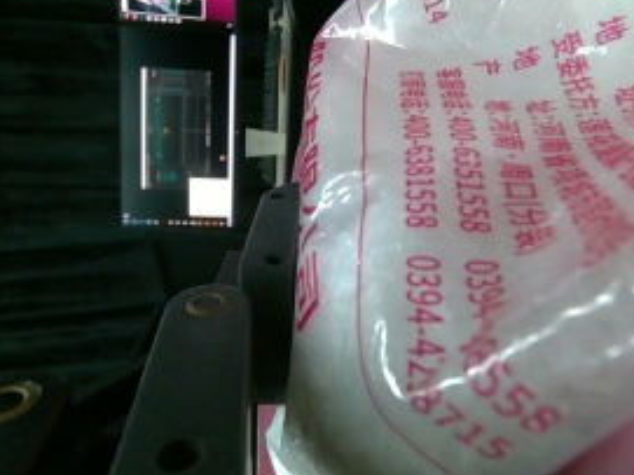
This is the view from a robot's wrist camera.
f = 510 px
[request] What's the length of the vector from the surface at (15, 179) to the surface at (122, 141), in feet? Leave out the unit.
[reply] 3
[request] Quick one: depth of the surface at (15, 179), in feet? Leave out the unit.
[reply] 9
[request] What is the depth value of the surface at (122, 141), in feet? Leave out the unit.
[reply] 7
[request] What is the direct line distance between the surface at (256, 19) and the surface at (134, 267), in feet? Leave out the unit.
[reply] 5
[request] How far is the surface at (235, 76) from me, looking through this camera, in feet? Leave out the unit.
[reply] 7
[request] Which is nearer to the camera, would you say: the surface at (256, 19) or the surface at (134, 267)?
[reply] surface at (256, 19)
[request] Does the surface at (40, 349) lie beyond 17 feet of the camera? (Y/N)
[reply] N
